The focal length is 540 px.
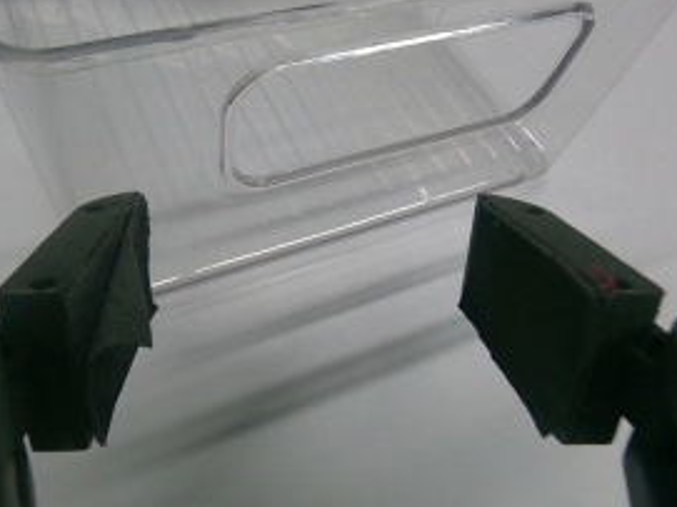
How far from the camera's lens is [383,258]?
6.42 inches

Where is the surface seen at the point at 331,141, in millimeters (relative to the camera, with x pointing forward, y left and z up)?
(182, 3, 37)

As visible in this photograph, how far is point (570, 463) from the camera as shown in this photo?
0.464ft

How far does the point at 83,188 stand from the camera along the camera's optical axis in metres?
0.09

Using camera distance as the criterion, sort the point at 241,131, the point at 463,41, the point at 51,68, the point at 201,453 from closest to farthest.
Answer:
the point at 51,68 < the point at 201,453 < the point at 241,131 < the point at 463,41

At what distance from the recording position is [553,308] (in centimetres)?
8.9

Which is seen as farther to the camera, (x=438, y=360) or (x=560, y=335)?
(x=438, y=360)

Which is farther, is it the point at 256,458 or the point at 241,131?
the point at 241,131

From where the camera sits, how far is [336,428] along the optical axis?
0.437ft

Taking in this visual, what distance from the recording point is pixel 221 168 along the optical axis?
11.5cm

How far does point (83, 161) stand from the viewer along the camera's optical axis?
3.66 inches

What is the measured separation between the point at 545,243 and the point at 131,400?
0.320 ft

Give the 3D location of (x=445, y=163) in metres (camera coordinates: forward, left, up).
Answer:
(0.188, -0.035, 0.030)

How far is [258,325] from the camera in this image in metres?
0.14

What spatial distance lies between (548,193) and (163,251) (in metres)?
0.13

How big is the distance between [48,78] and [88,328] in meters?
0.04

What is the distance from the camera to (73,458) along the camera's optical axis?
11.6 cm

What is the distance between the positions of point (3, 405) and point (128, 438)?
0.229 ft

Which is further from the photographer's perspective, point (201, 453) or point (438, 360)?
point (438, 360)

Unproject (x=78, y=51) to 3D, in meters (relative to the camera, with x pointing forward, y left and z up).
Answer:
(0.073, 0.036, 0.028)

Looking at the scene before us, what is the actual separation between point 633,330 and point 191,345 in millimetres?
98

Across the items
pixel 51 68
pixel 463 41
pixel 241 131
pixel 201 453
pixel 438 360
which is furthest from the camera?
pixel 463 41
